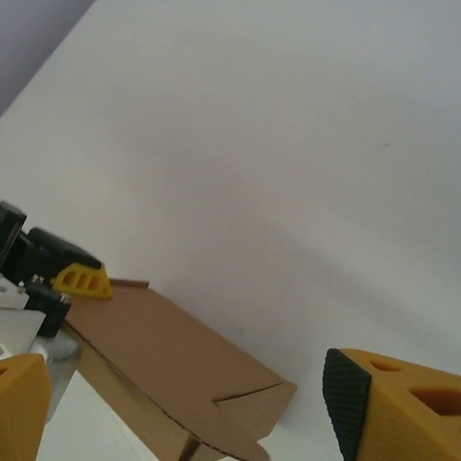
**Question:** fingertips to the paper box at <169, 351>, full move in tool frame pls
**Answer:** Go 1.3 cm left, 8.1 cm down and 9.2 cm forward.

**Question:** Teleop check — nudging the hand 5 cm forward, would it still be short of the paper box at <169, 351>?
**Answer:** Yes.

